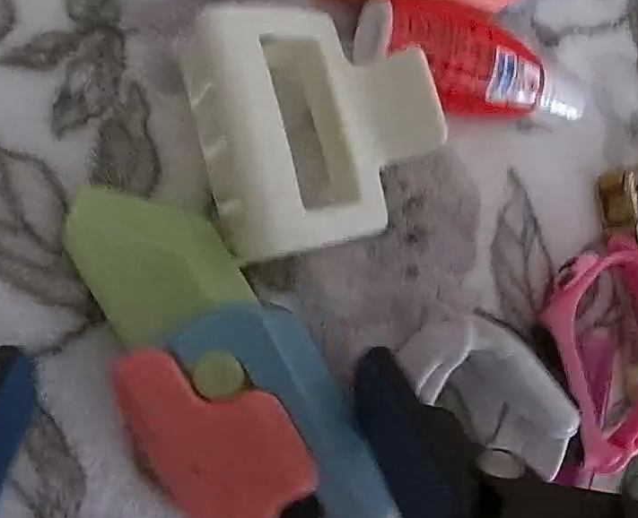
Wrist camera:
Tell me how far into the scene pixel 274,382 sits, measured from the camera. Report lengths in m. Around 0.103 m.
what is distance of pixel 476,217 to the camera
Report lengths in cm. 15.2 cm.
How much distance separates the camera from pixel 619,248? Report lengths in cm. Approximately 15.4 cm.
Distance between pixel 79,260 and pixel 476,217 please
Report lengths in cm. roughly 10.5 cm
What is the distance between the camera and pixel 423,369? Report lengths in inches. Depth: 4.8 in.
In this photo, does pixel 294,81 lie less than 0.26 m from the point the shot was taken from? yes
